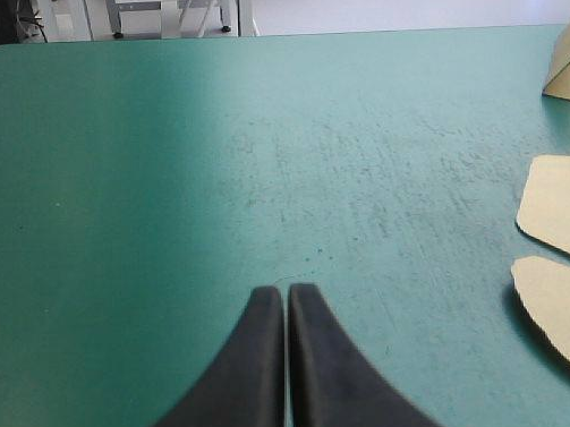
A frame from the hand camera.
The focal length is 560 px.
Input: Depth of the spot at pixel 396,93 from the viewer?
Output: Approximately 61.5 cm
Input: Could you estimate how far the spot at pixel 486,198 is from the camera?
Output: Approximately 46.5 cm
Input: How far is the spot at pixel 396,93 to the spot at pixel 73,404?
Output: Approximately 45.0 cm
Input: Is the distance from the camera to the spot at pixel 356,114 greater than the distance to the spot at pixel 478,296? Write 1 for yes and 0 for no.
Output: 1
